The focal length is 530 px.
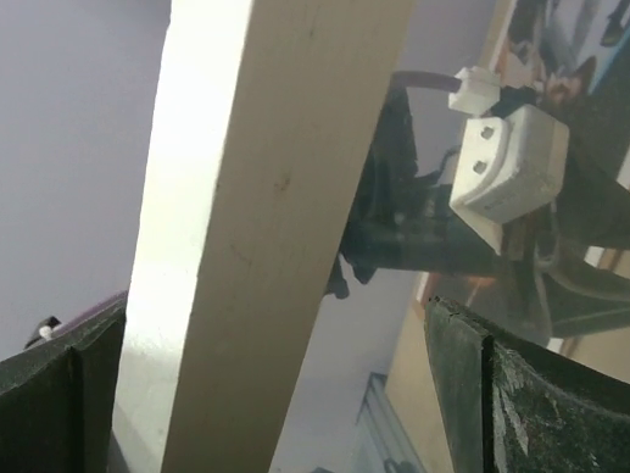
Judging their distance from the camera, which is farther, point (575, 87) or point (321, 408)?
point (321, 408)

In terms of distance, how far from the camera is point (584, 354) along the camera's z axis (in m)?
0.40

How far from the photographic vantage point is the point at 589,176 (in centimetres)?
31.3

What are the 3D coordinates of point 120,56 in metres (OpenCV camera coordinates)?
(-0.252, -0.231, 0.674)

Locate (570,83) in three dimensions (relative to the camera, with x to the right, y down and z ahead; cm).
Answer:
(23.0, -13.7, 48.8)

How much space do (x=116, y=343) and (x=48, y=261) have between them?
2.242 ft

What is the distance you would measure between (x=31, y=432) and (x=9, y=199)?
71.8 cm

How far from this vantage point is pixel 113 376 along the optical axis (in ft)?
0.37

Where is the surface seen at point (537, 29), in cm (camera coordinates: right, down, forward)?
(23.1, -21.4, 56.3)

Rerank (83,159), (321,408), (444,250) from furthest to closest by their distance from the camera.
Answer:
(321,408) > (83,159) > (444,250)

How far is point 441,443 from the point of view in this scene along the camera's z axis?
1.909 ft

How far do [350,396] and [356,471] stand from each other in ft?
0.38

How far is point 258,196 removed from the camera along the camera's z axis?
83 millimetres

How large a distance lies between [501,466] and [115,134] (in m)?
0.69

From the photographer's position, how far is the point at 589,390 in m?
0.08

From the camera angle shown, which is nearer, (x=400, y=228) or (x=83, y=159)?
(x=400, y=228)

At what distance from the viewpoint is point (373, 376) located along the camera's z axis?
827mm

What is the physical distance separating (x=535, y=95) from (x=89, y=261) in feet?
1.95

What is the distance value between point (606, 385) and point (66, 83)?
72.7 centimetres

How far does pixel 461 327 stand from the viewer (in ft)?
0.40

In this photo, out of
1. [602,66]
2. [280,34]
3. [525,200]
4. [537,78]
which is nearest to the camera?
[280,34]

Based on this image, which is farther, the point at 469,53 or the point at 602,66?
the point at 469,53

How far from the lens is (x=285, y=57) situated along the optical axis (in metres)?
0.08
